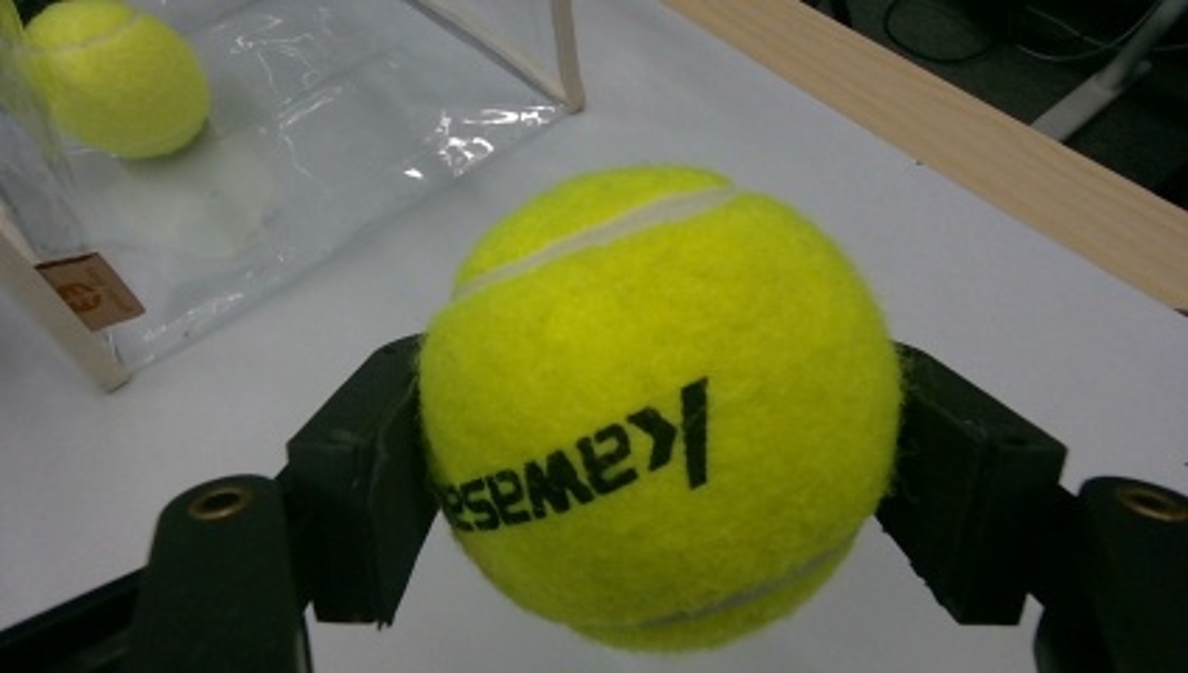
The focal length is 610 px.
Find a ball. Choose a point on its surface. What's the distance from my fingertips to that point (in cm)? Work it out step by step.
Where the fingertips would meet: at (641, 371), depth ≈ 11.2 cm
Ball: at (659, 408), depth ≈ 6.3 cm
Forward = object depth - fingertip depth = 6.3 - 11.2 = -4.9 cm
Right of the fingertips ≈ -0.2 cm
Down from the fingertips ≈ 0.1 cm
Straight-line distance = sqrt(forward^2 + right^2 + down^2) = sqrt((-4.9)^2 + (-0.2)^2 + 0.1^2) = 4.9 cm
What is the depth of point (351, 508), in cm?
6.7
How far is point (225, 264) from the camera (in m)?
0.267
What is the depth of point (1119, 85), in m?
1.225
